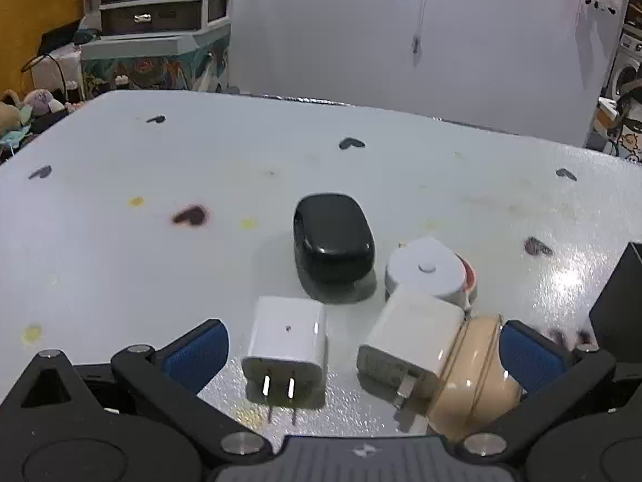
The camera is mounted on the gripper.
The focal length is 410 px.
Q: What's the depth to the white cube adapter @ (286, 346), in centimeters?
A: Its depth is about 19.7 centimeters.
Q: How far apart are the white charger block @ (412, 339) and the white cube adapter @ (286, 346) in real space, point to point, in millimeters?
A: That's roughly 64 millimeters.
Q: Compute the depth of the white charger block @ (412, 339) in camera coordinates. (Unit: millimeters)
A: Estimated at 207 millimeters.
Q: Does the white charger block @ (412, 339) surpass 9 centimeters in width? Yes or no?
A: No.
